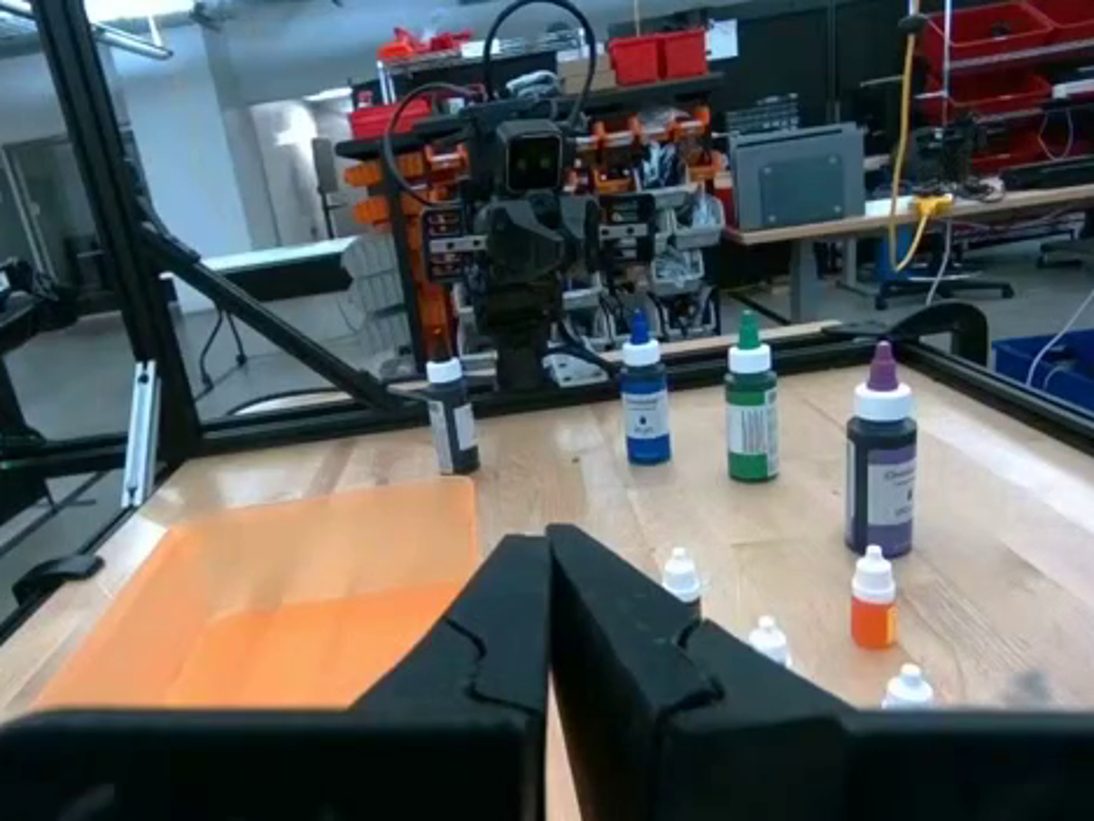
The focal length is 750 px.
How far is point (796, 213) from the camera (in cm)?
211.8
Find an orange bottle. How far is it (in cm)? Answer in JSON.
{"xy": [875, 593], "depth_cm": 34.3}
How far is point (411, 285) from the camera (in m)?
2.486
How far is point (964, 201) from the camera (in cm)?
208.0
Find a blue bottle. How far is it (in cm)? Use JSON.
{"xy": [642, 383], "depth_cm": 56.1}
